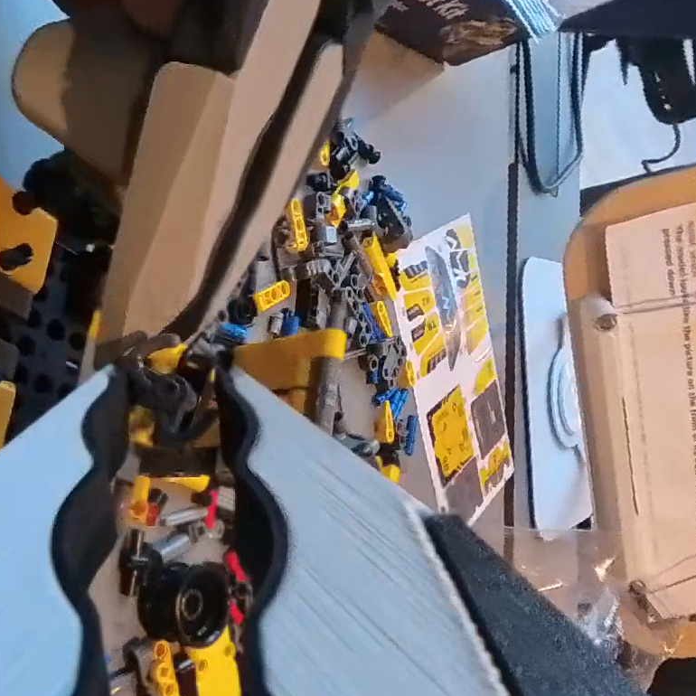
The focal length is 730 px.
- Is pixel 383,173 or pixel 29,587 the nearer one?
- pixel 29,587
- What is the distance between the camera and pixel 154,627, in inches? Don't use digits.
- ten inches
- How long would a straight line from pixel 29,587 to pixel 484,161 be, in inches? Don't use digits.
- twenty-one inches
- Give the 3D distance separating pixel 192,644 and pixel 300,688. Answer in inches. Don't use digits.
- eight inches
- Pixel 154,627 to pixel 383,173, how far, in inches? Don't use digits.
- twelve inches
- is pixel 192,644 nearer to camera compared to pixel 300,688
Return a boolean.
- false
